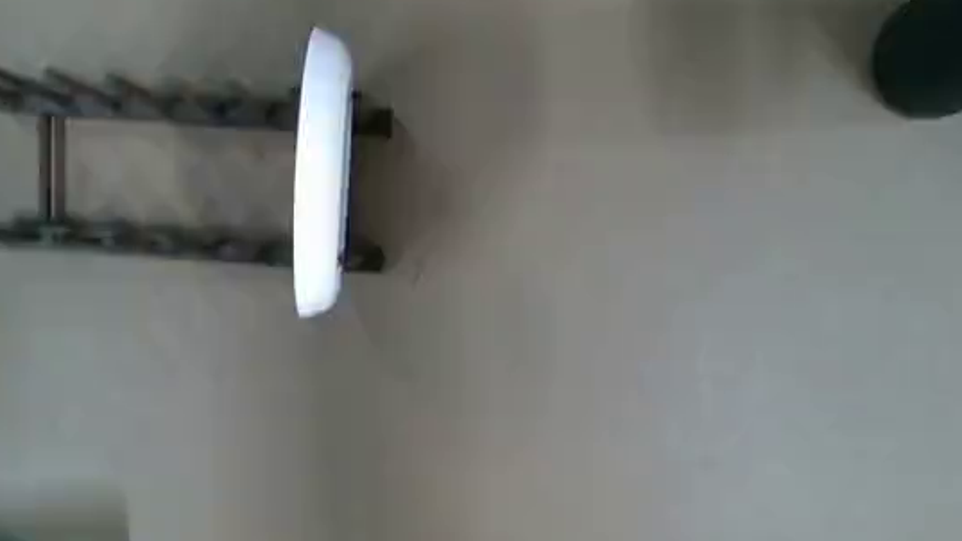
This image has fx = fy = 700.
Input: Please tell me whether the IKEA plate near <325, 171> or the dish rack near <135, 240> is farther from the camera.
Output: The dish rack
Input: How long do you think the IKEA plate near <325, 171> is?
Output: About 16.3 cm
